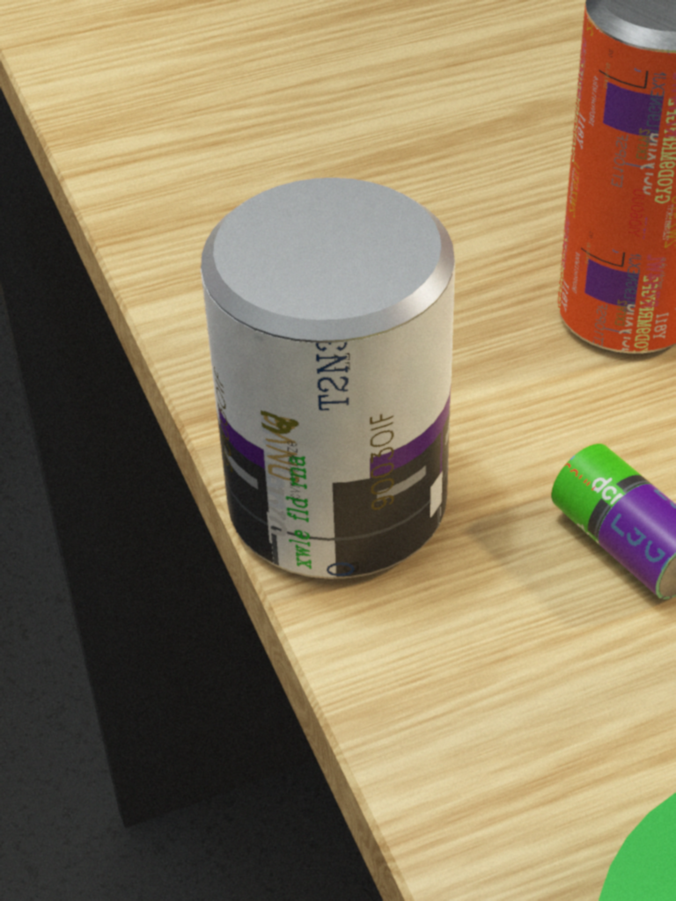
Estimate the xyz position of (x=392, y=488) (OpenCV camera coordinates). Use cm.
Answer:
(1.7, 1.2, 49.0)

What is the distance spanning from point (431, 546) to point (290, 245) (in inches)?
4.71

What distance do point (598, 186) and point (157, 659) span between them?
2.727 ft

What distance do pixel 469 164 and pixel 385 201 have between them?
208 mm

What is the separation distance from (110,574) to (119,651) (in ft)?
0.30

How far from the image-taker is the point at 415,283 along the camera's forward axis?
0.45 metres

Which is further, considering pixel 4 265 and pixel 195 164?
pixel 4 265

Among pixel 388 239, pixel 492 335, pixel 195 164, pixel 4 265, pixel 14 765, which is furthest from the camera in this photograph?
pixel 14 765

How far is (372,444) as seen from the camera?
0.47m

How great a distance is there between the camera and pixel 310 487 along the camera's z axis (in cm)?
48.4

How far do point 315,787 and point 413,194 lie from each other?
0.90 metres

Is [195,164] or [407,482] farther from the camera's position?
[195,164]

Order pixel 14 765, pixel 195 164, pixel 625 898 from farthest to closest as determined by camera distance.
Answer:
pixel 14 765 > pixel 195 164 > pixel 625 898

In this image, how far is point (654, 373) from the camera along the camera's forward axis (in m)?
0.58

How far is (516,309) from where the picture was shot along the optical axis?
2.002ft

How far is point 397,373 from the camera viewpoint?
458 mm

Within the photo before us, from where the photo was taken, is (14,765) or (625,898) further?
(14,765)

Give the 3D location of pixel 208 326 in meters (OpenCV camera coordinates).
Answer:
(-0.038, -0.037, 0.475)

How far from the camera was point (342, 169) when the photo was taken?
26.64 inches

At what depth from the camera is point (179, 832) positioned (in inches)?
56.52

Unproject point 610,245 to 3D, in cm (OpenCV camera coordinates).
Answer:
(9.4, -7.1, 55.4)

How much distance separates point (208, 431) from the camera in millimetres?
568

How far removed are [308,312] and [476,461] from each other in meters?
0.13
